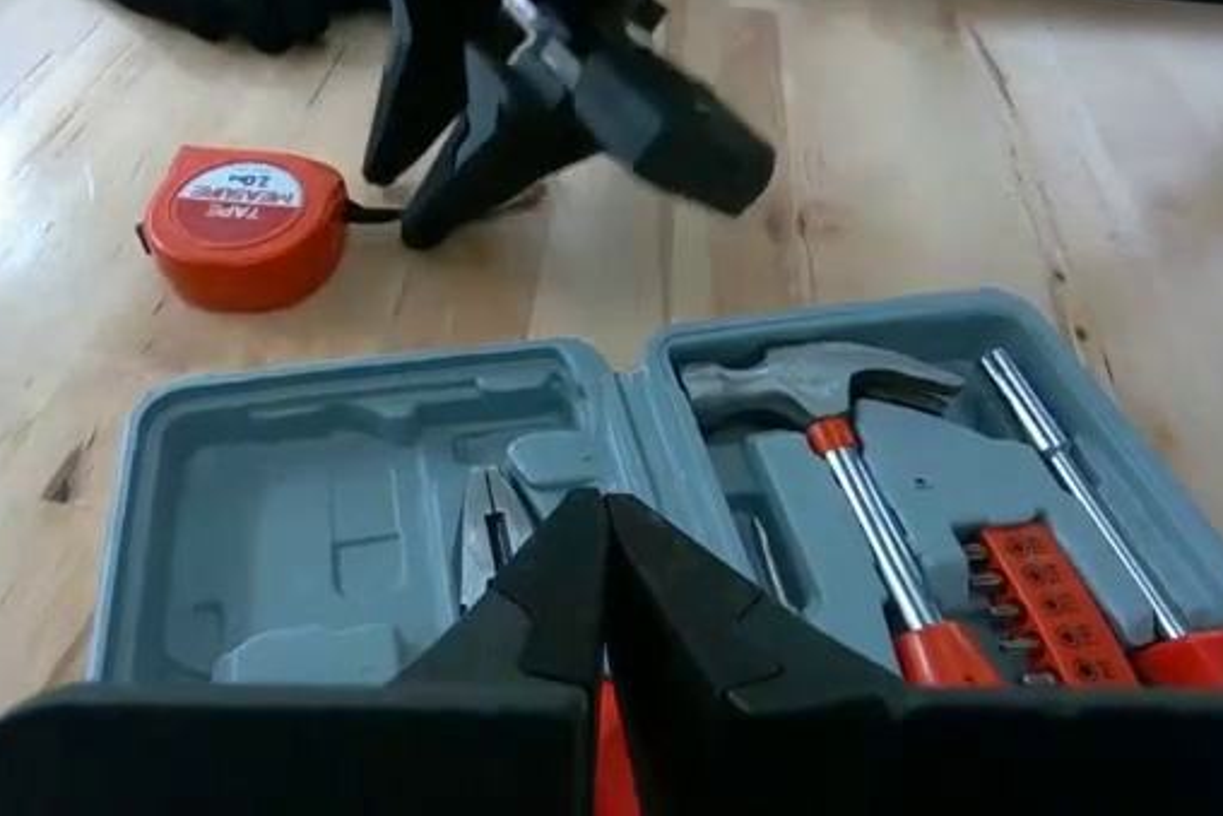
Between the red grip @ [1200, 660] and the red-and-white label, the one more in the foreground is the red grip.
Between the red grip @ [1200, 660] and the red-and-white label @ [241, 200], the distance is 11 inches.
